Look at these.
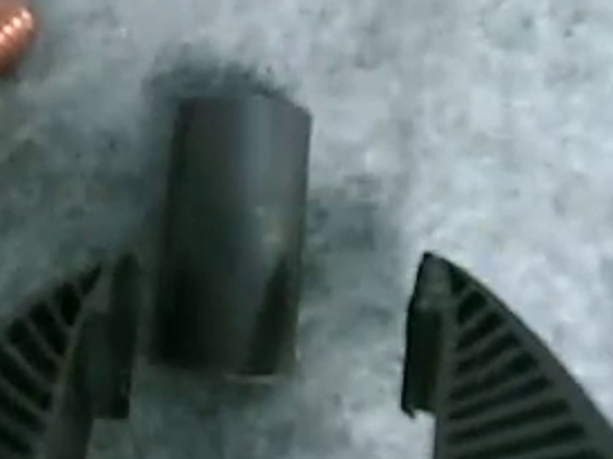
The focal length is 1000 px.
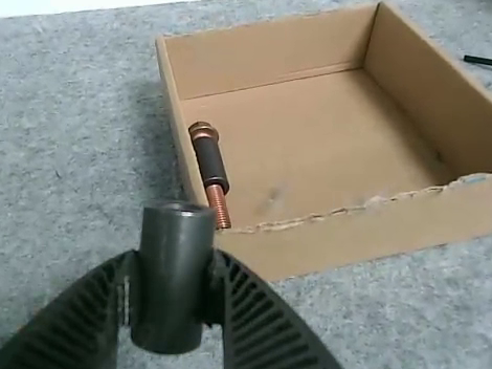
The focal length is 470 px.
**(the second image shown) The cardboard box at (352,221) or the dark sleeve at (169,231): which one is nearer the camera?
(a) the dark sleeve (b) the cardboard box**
(a) the dark sleeve

